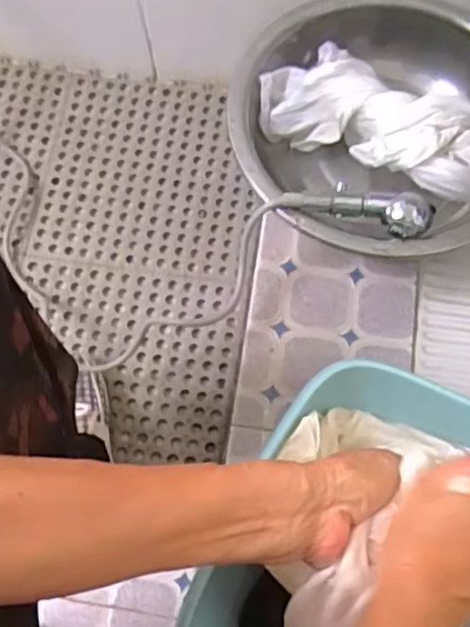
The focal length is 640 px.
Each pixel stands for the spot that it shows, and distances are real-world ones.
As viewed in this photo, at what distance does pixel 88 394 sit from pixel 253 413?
20.1cm

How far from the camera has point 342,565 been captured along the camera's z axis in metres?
0.385

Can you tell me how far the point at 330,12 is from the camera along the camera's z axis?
2.457 ft

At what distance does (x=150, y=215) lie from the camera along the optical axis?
0.880 m

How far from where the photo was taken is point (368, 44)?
726 millimetres

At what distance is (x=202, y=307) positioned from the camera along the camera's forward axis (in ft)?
2.686

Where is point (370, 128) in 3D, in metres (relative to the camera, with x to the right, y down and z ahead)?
(0.143, -0.189, 0.687)

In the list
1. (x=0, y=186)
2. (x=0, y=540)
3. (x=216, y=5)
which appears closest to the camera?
(x=0, y=540)

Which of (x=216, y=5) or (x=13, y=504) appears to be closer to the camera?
(x=13, y=504)

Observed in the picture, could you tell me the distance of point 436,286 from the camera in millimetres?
710

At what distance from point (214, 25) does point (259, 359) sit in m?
0.786

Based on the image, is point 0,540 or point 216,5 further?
point 216,5

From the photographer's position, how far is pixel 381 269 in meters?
0.715

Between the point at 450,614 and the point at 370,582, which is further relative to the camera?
the point at 370,582

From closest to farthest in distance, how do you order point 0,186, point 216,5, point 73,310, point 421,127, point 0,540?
point 0,540 → point 421,127 → point 73,310 → point 0,186 → point 216,5

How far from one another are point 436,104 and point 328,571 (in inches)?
18.56

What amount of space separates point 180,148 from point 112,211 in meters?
0.129

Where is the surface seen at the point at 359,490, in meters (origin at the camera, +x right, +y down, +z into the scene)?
(0.078, 0.111, 0.388)

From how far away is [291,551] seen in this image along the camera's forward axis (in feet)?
1.239

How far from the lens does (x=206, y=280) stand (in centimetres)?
83.3

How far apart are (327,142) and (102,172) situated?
1.128 ft

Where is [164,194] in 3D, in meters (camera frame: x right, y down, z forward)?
(-0.093, -0.154, 0.891)

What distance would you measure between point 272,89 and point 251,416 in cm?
35.1
